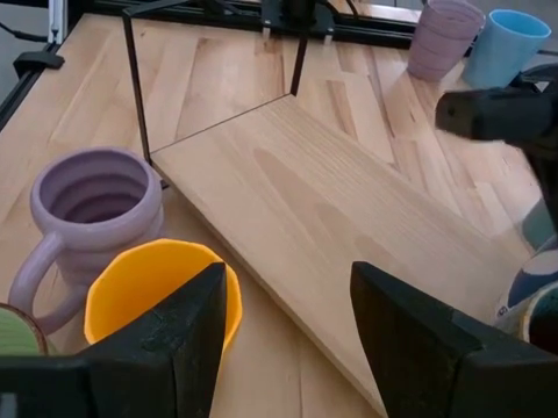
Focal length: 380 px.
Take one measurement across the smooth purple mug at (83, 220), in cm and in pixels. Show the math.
Actual size ≈ 11.7 cm
Edge pixels: (11, 288), (145, 162)
Size in pixels = √((145 − 11)² + (288 − 162)²) = 184 px
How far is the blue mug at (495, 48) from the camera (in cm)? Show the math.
Actual size ≈ 8.4 cm
Edge pixels: (478, 39), (525, 63)
Size in pixels = √((525 − 478)² + (63 − 39)²) = 53 px
Distance from the camera = focal length × actual size / size in pixels = 380 × 8.4 / 53 = 60.2 cm
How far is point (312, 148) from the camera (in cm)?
40.5
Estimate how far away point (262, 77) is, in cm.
56.8
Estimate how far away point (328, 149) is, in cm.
40.6
